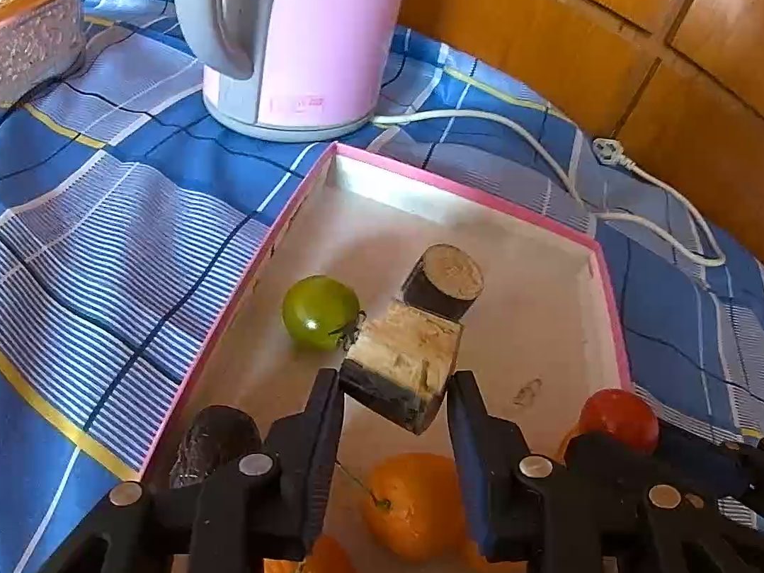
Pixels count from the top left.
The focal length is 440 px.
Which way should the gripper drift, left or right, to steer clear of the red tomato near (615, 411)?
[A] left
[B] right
A
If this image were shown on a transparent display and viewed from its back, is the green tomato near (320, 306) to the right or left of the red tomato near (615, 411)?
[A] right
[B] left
A
